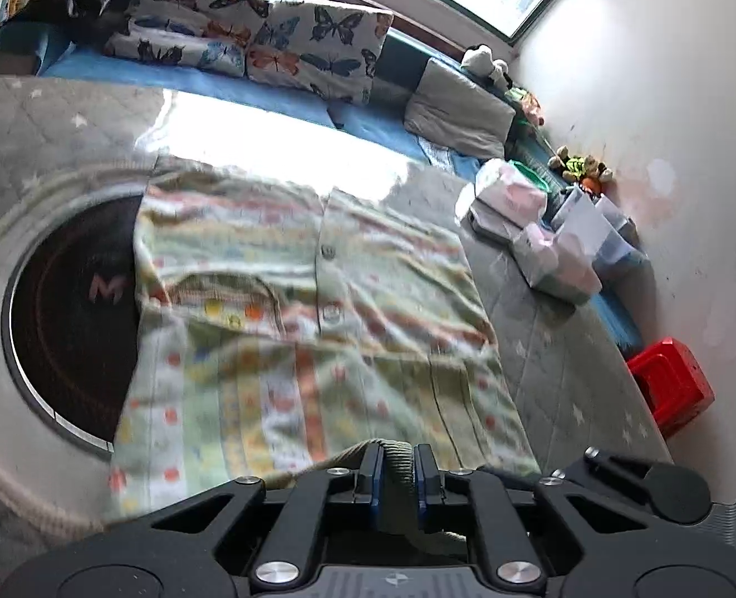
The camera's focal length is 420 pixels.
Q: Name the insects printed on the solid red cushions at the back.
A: Butterflies, but those cushions are white, not red.
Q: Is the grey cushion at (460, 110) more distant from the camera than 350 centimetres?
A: No
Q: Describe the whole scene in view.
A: A patterned, striped garment is spread out on a quilted grey surface, partly beside a dark round panel, with black gripper jaws at the bottom holding its edge. Behind it is blue seating with butterfly-print cushions and a plain pale one. Soft toys, plastic containers and a red stool-like object are on the right, near a pale wall.
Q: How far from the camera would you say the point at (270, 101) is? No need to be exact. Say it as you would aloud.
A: One hundred thirty-nine centimetres
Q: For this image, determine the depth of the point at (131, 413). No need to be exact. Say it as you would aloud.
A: Eighteen centimetres
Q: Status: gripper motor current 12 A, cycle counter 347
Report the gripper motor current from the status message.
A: 12 A
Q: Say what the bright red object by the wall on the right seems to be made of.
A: Plastic
